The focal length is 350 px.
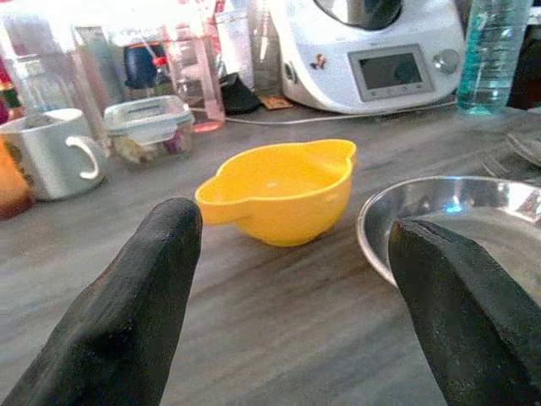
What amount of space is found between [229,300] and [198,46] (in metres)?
0.436

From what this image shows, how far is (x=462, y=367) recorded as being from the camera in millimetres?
68

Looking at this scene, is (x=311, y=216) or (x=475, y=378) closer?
(x=475, y=378)

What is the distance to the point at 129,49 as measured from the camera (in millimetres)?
594

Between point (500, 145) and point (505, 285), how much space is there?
15.93 inches

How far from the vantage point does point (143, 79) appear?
0.609m

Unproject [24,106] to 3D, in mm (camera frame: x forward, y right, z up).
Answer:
(437, -318, 120)

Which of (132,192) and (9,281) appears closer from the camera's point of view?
(9,281)

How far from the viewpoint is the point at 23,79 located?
422 mm

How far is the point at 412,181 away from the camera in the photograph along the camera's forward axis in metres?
0.274

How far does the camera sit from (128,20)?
1.959 ft

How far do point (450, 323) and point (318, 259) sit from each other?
181mm

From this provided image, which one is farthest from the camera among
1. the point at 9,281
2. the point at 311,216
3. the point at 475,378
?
the point at 9,281

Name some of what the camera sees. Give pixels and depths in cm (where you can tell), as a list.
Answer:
- yellow bowl (284,190)
- steel plate (460,223): 25.7 cm

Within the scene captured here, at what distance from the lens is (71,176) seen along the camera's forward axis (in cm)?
38.4

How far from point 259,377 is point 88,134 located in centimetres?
34.3

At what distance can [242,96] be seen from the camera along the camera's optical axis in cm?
64.0

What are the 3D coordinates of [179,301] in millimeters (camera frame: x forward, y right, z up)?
(84, -23, -25)
